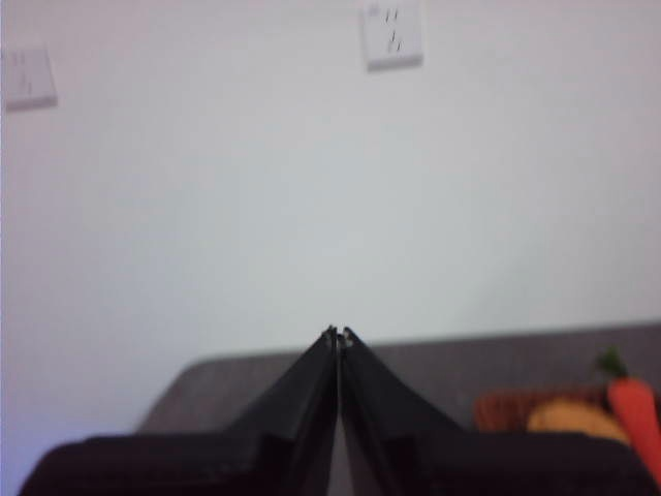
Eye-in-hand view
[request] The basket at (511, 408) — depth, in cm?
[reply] 51.6 centimeters
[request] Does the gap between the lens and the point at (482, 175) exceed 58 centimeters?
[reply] yes
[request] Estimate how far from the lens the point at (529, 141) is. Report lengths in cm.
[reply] 74.2 centimeters
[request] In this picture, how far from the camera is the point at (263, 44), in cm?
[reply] 72.0 centimeters
